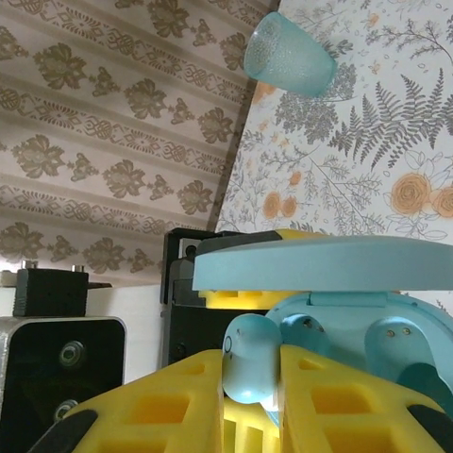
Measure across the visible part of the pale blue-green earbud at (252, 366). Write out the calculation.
Real size ≈ 2.0 cm
Edge pixels: (252, 314), (252, 402)
Apparent size = 402 - 314 = 88 px
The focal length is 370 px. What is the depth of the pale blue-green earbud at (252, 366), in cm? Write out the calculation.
Depth = focal length · real size / apparent size = 370 · 2.0 / 88 = 8.4 cm
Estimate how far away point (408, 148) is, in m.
0.357
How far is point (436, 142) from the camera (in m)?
0.332
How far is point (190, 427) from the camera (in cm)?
5.8
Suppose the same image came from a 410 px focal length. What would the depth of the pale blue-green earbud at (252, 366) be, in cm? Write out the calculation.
Depth = focal length · real size / apparent size = 410 · 2.0 / 88 = 9.3 cm
